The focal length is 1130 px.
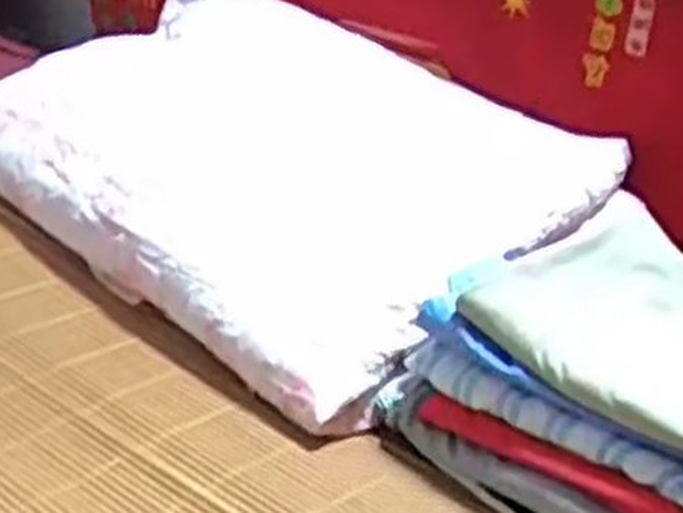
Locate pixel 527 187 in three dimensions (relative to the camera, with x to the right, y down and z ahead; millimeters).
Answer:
(172, -64, 1054)

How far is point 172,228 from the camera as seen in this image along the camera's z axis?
1.008 metres

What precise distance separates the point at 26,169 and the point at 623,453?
667mm

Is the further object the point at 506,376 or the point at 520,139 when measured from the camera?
the point at 520,139

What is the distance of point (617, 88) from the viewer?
112.6 centimetres

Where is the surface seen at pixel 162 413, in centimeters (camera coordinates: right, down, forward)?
(-13.9, 12.2, 87.1)

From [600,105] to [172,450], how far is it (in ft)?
1.898

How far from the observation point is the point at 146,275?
0.984 meters

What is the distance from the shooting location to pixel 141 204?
1.033 meters

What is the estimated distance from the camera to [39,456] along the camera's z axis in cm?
80.2

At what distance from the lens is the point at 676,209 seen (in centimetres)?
110.5

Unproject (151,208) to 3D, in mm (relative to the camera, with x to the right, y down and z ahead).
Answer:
(-175, -44, 1030)

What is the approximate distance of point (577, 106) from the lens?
116.2 cm

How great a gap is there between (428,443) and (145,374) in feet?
0.810

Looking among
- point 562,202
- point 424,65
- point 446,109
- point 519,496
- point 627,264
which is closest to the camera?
point 519,496

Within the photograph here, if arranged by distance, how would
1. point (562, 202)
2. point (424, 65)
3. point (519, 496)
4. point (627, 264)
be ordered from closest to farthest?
point (519, 496) → point (627, 264) → point (562, 202) → point (424, 65)

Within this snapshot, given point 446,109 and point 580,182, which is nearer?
point 580,182

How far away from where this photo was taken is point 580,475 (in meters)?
0.748

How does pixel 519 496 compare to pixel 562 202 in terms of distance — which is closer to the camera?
pixel 519 496

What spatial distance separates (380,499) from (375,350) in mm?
142

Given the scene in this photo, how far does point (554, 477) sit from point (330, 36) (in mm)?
651

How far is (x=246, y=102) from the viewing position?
1161mm

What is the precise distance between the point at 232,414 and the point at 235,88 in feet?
1.382
